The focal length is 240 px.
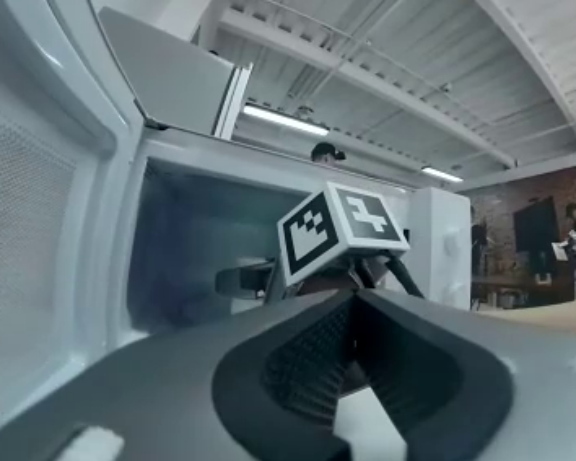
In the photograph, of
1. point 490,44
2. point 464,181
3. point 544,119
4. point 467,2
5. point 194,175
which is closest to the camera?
point 194,175

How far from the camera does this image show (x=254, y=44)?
7.259 feet

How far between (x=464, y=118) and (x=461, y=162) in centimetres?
113.0

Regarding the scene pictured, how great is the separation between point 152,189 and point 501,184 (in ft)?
15.60

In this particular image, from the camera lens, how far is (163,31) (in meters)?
0.62

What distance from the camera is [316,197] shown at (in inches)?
8.31

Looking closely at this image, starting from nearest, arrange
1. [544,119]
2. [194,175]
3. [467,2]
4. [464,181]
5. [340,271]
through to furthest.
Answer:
[340,271] → [194,175] → [467,2] → [544,119] → [464,181]

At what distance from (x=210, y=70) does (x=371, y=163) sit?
377.8 cm

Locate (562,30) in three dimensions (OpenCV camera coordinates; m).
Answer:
(2.248, -1.651, 0.765)

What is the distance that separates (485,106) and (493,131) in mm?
723

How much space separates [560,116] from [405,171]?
270.8 cm

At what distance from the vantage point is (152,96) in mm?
632

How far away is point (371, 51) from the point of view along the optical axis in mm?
1920

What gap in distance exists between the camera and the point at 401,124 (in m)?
3.10

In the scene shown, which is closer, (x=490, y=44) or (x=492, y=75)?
(x=490, y=44)

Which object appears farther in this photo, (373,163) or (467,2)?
(373,163)

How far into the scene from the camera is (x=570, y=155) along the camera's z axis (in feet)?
6.92

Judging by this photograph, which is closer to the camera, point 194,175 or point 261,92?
point 194,175

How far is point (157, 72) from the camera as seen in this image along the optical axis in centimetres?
62.8

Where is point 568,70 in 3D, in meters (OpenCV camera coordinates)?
(2.803, -1.545, 1.078)

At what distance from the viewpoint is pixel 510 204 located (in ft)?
9.73

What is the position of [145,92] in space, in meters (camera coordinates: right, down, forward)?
(-0.426, -0.359, 0.621)

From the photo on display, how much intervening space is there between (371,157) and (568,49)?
3.22 metres
